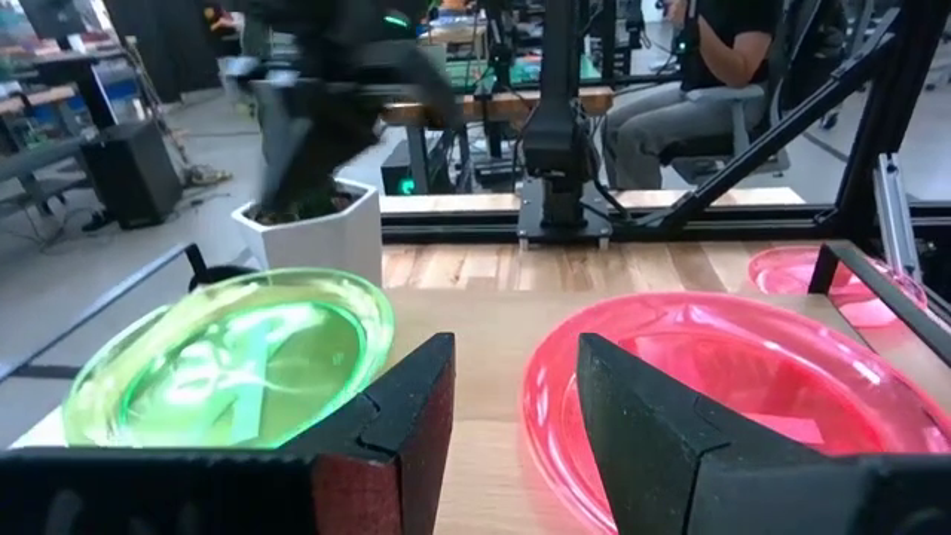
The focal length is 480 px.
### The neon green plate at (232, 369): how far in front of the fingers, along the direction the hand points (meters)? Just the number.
0.135

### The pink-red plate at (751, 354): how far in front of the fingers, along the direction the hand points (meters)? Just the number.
0.110

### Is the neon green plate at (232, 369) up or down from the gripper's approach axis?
down

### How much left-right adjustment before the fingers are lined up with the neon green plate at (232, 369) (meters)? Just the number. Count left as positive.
+0.148

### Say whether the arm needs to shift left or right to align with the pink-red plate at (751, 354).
right

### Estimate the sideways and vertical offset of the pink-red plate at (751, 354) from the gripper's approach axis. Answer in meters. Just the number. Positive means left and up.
(-0.123, -0.063)

